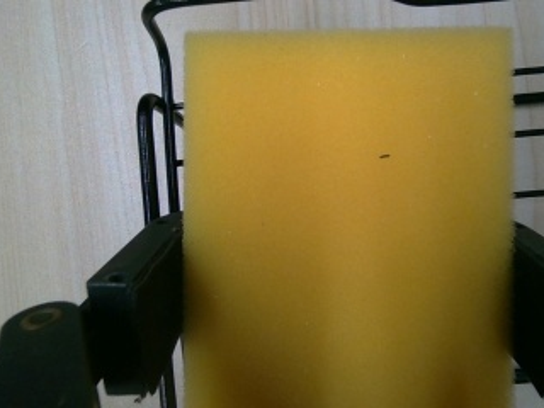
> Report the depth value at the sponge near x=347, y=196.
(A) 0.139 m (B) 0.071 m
B
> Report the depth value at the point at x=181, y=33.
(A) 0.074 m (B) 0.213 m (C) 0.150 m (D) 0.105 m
C
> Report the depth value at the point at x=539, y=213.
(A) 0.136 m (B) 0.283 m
A
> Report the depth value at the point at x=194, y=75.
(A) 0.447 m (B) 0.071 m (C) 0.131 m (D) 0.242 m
B
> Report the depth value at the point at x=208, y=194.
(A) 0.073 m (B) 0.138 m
A
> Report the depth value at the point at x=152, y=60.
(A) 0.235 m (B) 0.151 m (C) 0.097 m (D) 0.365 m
B
